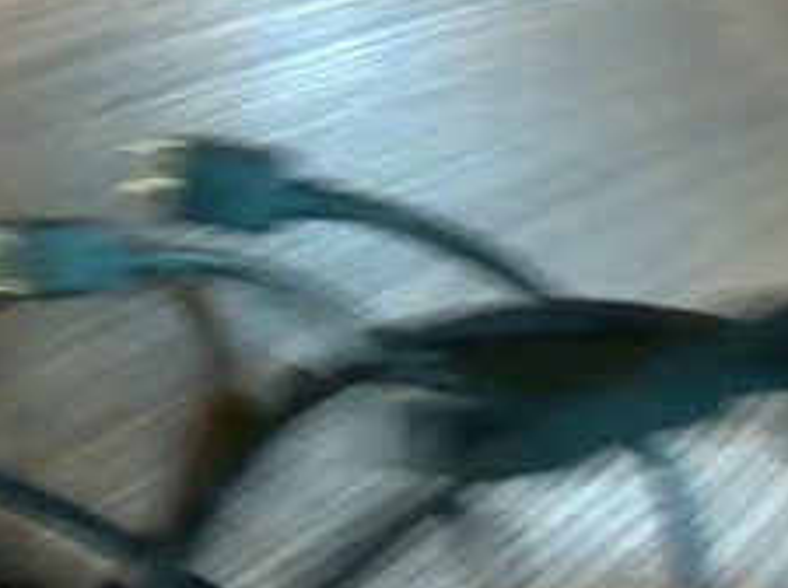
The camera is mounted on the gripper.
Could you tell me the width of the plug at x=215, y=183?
2.0 centimeters
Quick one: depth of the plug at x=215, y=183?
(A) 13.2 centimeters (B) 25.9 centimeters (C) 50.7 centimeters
B
